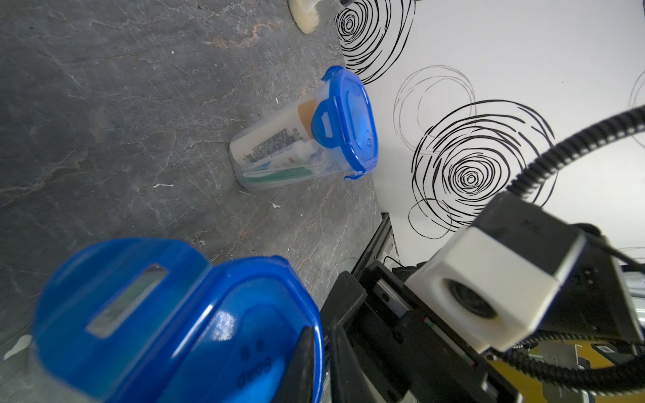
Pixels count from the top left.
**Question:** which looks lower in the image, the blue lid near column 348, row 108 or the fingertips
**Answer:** The fingertips.

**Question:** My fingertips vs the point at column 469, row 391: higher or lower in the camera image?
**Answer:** Higher.

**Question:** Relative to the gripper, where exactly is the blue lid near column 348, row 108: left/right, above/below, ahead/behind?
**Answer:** Right 2.2 cm, then up 7.1 cm, then forward 13.0 cm.

